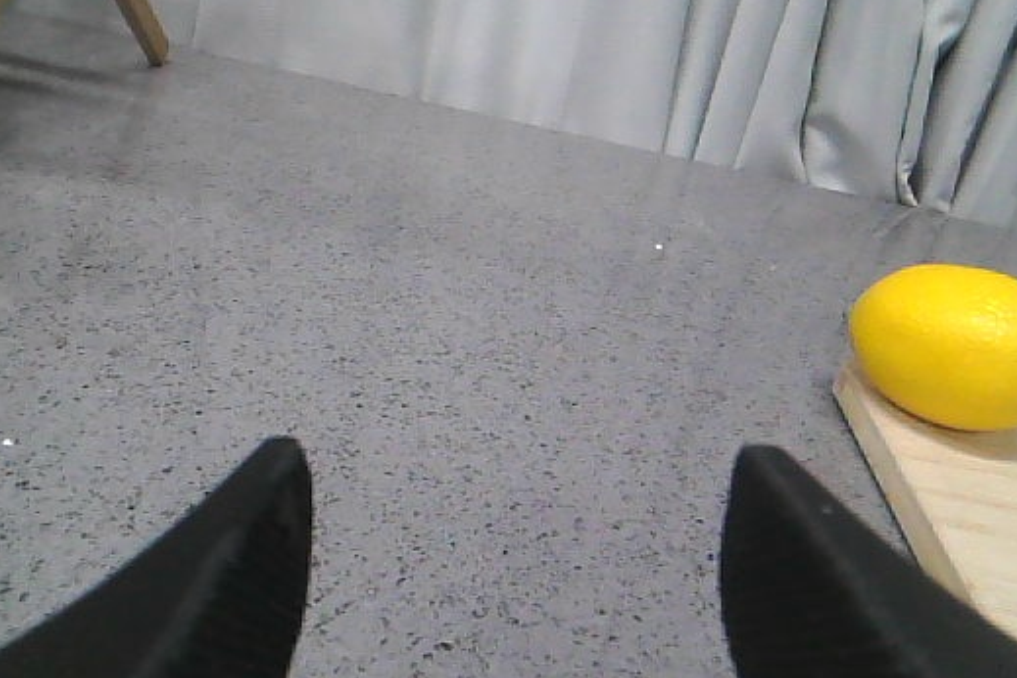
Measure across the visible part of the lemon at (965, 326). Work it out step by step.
True span: about 6.5 cm
Endpoints: (965, 267), (965, 428)
Apparent span = 428 - 267 = 161 px
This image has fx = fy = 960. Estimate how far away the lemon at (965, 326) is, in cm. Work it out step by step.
Depth = focal length * true span / apparent span = 960 * 6.5 / 161 = 38.8 cm
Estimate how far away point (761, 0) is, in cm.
72.2
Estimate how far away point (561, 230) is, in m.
0.58
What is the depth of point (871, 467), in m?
0.40
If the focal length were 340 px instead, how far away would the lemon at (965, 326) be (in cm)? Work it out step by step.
Depth = focal length * true span / apparent span = 340 * 6.5 / 161 = 13.7 cm
